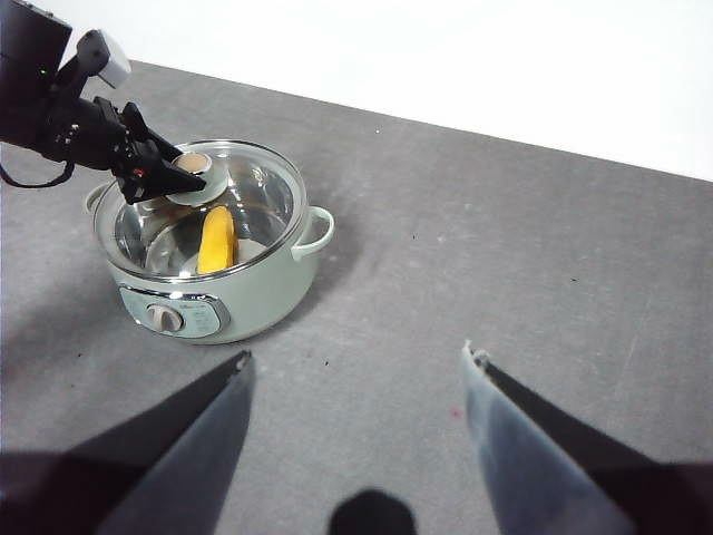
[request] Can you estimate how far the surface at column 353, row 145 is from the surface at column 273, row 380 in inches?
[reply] 17.7 inches
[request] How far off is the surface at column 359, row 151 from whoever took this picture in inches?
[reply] 33.5 inches
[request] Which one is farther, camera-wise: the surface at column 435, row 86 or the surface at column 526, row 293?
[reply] the surface at column 435, row 86
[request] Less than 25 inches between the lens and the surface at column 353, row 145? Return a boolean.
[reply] false
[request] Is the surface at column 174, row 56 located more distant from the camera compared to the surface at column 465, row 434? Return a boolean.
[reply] true
